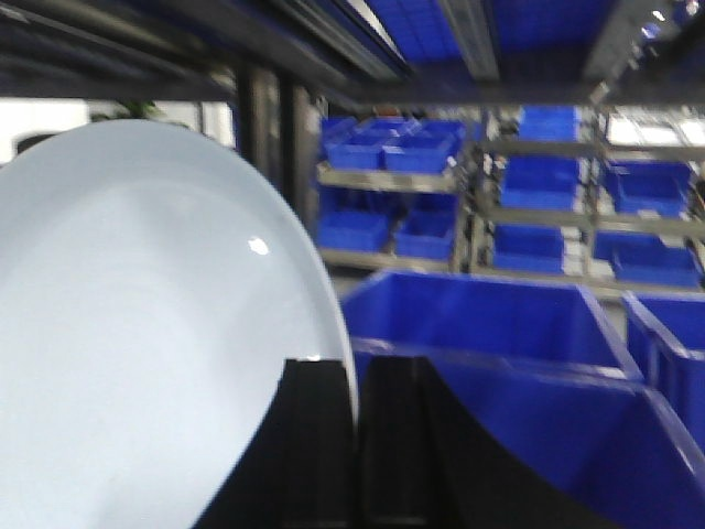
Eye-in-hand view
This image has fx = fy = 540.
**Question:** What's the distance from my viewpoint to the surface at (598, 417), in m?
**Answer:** Estimated at 0.49 m.

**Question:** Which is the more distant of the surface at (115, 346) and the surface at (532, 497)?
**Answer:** My answer is the surface at (115, 346).

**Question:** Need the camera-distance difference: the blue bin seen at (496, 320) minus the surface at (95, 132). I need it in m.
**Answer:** Approximately 0.77 m.

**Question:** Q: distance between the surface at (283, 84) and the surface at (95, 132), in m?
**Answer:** About 0.63 m apart.

